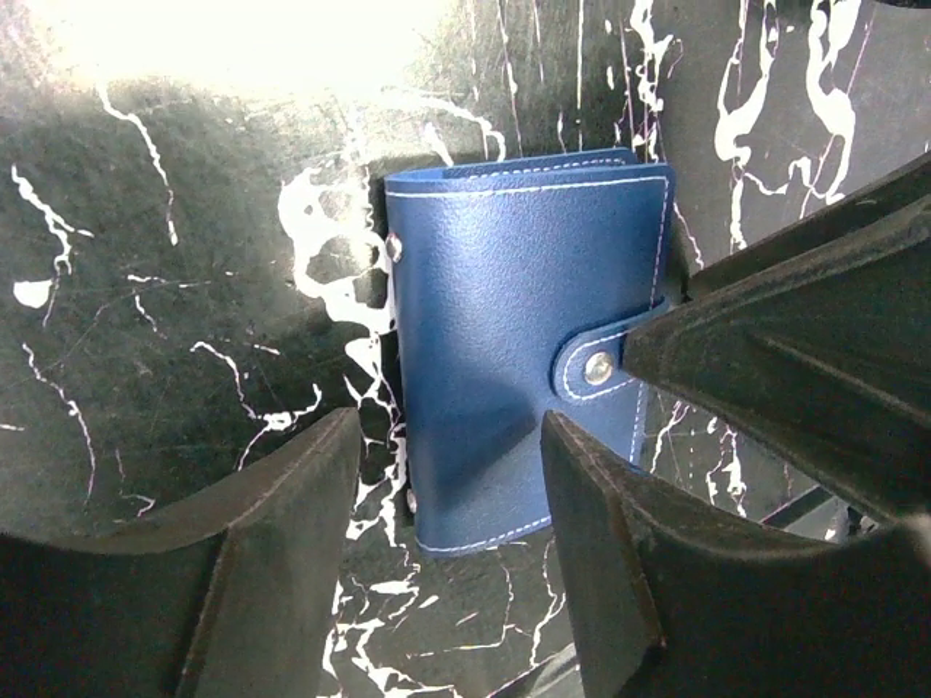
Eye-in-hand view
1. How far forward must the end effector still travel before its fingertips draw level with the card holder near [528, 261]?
2.3 centimetres or so.
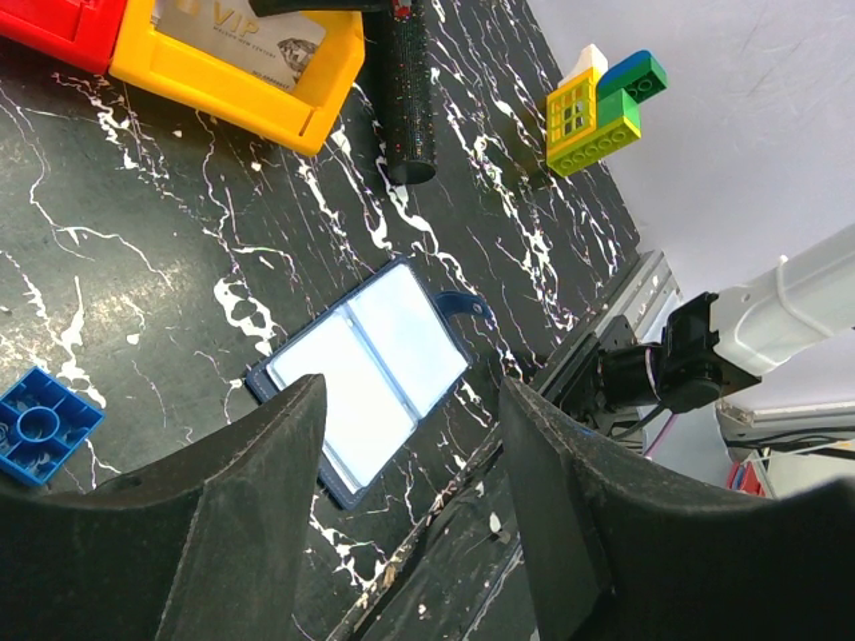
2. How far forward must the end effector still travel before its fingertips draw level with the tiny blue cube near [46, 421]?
1.7 centimetres or so.
